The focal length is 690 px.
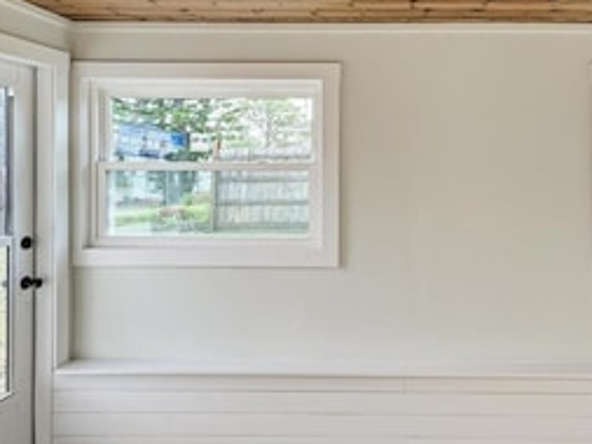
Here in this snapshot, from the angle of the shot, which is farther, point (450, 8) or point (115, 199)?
point (115, 199)

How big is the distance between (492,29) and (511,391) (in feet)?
6.11

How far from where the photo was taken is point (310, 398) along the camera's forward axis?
3.65 m

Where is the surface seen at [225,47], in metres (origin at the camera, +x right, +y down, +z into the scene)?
(-0.35, -0.94, 3.78)

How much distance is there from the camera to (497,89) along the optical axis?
3487 mm

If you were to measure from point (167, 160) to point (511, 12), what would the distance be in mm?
2013

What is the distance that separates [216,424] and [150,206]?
3.95 feet

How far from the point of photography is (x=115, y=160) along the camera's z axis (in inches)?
160

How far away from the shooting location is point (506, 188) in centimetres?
352

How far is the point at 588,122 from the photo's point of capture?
340cm

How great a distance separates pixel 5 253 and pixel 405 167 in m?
1.98

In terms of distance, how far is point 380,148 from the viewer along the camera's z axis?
144 inches

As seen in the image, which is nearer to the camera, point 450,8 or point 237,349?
point 450,8

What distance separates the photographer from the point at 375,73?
3.62 meters

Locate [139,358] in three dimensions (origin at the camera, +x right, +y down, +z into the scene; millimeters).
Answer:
(-782, 706, 3993)

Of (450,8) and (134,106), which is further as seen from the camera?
(134,106)

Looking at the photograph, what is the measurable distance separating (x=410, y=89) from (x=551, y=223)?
1027mm

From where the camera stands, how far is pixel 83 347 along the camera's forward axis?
13.3ft

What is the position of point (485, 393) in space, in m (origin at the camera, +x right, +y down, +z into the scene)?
(0.96, 0.86, 3.44)

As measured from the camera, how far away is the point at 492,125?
11.5 feet

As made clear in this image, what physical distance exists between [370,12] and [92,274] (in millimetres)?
2037
